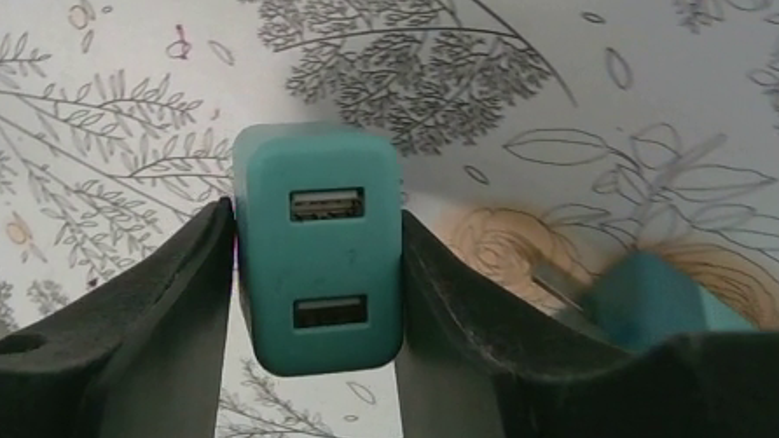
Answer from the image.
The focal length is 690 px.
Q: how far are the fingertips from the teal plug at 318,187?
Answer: Approximately 3.8 centimetres
